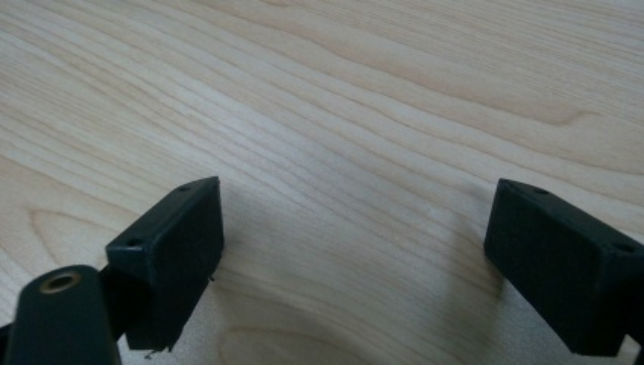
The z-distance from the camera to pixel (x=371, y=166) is 0.116 meters.
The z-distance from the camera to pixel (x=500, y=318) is 0.093 meters.
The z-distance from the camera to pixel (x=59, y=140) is 0.122 meters.
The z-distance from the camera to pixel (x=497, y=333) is 0.091 meters.
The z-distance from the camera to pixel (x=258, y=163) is 0.117 meters.
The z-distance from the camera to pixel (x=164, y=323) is 0.064 meters.
